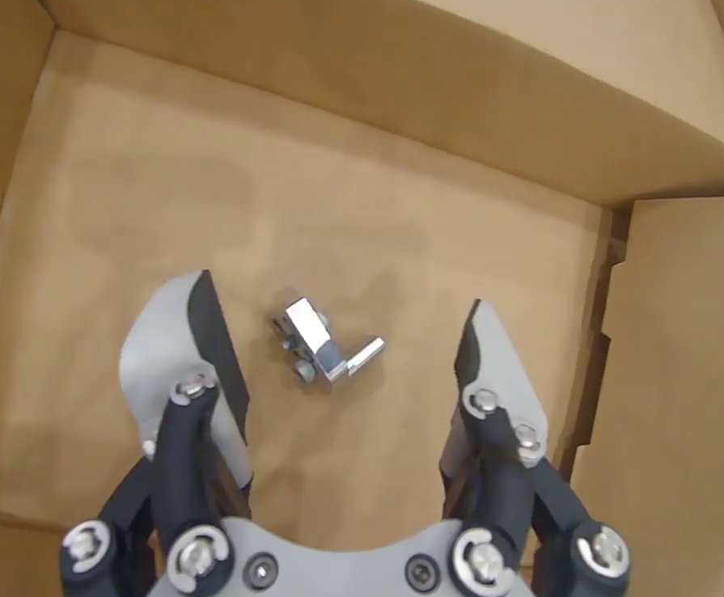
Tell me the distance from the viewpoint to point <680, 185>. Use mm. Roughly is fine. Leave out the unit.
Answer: 187
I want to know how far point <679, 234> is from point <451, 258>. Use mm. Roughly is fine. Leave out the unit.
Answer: 112
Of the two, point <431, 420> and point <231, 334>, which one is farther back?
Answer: point <431, 420>
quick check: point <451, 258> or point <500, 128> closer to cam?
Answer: point <500, 128>
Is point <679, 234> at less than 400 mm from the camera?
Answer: yes
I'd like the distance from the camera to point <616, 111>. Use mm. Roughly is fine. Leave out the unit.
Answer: 149
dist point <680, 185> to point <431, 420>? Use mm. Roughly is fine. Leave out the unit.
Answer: 162
